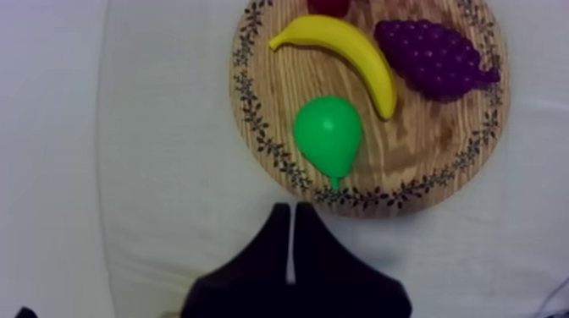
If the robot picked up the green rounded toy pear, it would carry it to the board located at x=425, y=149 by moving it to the right in the frame.
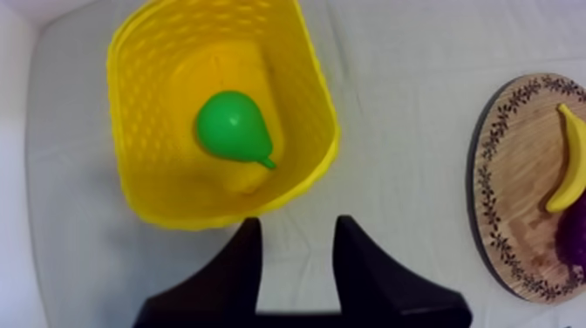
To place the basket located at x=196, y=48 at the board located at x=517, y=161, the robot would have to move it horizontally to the right in the image.
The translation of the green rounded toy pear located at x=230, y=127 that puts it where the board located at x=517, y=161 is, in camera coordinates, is 351 mm to the right, 31 mm down and 43 mm forward.
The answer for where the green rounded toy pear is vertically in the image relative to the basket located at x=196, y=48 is down.
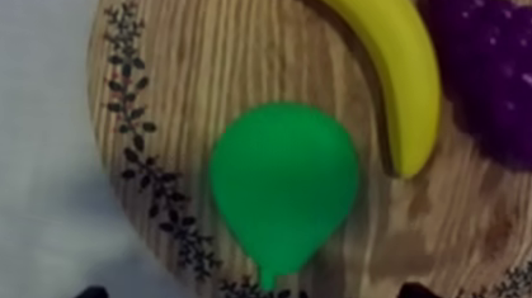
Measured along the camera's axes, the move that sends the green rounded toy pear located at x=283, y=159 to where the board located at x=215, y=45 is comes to 32 mm to the left, 66 mm up and 43 mm forward.
